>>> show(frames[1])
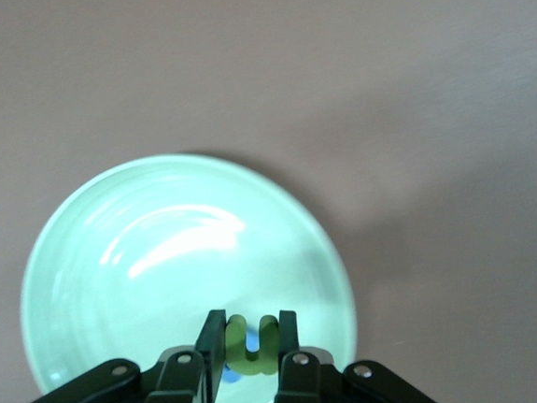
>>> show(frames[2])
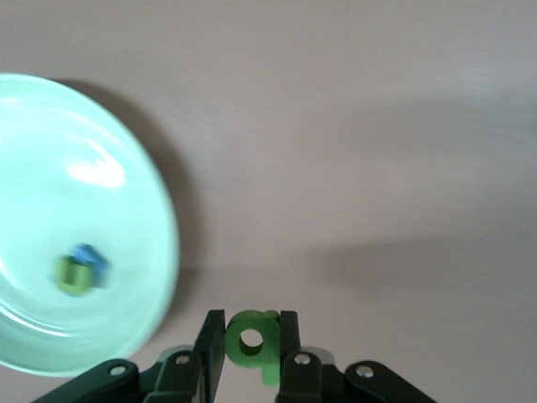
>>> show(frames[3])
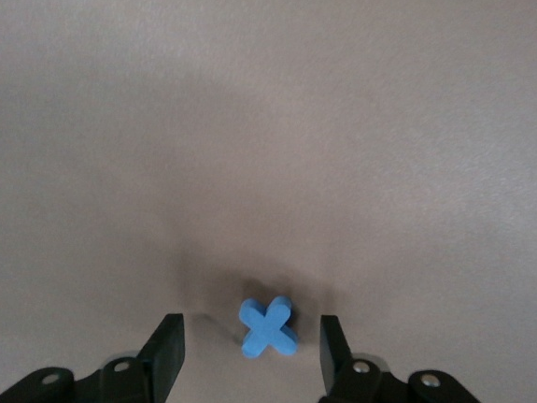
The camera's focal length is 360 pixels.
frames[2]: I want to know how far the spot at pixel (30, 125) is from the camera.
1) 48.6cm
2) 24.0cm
2) 24.0cm
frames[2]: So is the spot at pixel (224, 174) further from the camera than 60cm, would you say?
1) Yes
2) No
2) No
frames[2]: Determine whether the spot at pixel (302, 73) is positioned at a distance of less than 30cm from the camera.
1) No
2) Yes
2) Yes
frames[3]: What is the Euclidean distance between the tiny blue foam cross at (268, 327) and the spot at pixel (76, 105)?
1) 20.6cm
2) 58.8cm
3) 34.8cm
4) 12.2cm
4) 12.2cm
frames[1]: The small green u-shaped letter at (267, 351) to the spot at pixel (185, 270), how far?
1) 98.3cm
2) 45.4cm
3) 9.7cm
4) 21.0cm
3) 9.7cm
